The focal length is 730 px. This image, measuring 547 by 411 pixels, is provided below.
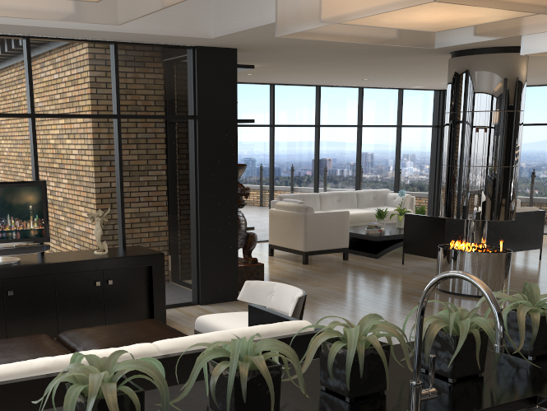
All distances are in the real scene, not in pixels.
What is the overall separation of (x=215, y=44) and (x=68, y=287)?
290 cm

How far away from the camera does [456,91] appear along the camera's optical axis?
8.53 meters

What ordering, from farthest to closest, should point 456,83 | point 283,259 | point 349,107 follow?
point 349,107
point 283,259
point 456,83

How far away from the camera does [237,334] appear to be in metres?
3.80

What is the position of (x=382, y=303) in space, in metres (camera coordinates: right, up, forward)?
(1.22, -1.10, 8.15)

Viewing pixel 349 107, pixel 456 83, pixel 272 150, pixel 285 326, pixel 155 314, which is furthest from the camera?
pixel 349 107

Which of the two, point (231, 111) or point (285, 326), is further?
point (231, 111)

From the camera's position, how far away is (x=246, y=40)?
743 centimetres

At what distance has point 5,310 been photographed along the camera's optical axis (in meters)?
6.24

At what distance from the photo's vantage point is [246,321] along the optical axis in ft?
17.8

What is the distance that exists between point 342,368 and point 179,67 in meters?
6.15

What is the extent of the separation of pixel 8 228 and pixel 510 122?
5359mm

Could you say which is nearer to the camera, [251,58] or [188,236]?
[188,236]

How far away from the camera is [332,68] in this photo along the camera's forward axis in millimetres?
10463

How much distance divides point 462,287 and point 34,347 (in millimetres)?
5437

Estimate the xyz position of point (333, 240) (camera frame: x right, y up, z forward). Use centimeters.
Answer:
(89, -52, 1094)

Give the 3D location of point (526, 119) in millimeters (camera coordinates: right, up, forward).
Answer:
(4753, 1564, 14348)

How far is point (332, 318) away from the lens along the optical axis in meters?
7.44

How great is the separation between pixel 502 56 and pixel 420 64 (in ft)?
6.36

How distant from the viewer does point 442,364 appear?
7.35 ft

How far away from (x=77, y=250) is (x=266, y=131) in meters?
6.51

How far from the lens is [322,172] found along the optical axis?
45.4 ft

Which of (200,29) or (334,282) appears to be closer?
(200,29)
